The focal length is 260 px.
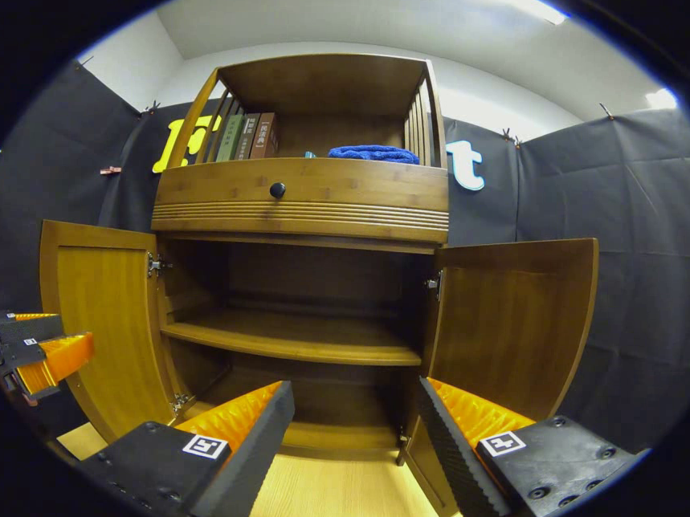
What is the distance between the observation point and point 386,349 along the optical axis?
45.8cm

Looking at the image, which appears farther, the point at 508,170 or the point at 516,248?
the point at 508,170

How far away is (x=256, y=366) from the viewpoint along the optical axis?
2.499ft

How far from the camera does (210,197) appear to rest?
0.384 metres

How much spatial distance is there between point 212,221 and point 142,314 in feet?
0.770

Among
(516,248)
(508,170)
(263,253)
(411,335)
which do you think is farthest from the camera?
(508,170)

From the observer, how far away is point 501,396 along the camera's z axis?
19.2cm

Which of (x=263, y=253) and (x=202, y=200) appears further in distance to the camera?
(x=263, y=253)

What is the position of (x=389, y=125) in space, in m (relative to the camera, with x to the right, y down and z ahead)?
(0.159, -0.550, 0.814)

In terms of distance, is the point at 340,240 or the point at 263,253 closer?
the point at 340,240

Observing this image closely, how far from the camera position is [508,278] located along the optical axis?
22.2cm

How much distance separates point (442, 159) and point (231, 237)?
40.1 cm

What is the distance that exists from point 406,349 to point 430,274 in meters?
0.178

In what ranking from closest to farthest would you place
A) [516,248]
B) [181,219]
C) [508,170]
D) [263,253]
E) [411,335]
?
1. [516,248]
2. [181,219]
3. [411,335]
4. [263,253]
5. [508,170]

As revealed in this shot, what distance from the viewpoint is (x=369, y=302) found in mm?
776

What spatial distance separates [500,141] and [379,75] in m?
0.956

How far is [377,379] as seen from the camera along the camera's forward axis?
774mm

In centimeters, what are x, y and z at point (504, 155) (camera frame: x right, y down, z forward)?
(84.7, -64.1, 108.7)

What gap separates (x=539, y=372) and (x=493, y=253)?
0.494 feet

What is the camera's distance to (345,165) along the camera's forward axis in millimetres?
395

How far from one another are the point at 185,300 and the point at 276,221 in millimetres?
333

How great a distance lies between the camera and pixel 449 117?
1080 mm

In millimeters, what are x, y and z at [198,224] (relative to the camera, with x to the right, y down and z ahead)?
(-248, -67, 382)
